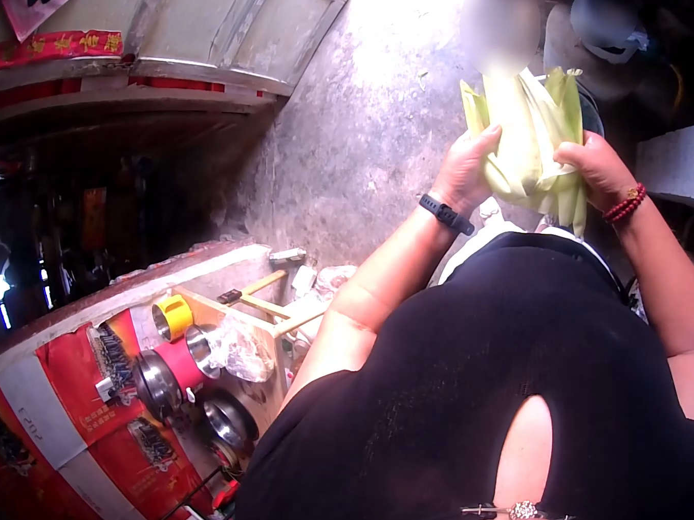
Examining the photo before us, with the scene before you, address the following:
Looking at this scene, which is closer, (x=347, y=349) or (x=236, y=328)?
(x=347, y=349)

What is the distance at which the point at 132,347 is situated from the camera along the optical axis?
3.466 ft

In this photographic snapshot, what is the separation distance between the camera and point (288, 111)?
1.490 m

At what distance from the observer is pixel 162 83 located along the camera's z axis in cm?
95.7

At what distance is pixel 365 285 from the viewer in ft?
1.170

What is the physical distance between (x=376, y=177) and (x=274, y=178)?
0.620m

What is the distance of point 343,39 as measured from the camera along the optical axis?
1243mm

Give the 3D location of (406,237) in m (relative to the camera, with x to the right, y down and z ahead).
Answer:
(0.068, -0.026, 0.358)

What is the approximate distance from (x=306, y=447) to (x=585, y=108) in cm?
100.9

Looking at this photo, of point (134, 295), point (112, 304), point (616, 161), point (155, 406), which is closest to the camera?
point (616, 161)

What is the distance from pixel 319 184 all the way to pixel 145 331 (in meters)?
1.067

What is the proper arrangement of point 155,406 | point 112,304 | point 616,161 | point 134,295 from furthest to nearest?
point 134,295 > point 112,304 > point 155,406 > point 616,161

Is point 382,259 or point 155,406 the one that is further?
point 155,406

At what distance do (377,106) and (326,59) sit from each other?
0.396 meters

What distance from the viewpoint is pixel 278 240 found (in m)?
1.755

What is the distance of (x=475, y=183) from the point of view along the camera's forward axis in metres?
0.333

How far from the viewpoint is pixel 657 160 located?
54.7 cm

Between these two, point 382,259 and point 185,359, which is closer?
point 382,259

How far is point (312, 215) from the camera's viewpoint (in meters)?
1.598

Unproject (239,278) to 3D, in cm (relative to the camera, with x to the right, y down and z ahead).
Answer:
(-55.9, 9.1, 155.2)

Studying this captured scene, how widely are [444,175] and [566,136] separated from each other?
15.5 cm

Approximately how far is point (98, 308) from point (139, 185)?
1.769 m

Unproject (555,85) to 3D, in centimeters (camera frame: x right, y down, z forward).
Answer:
(22.6, -20.7, 25.5)
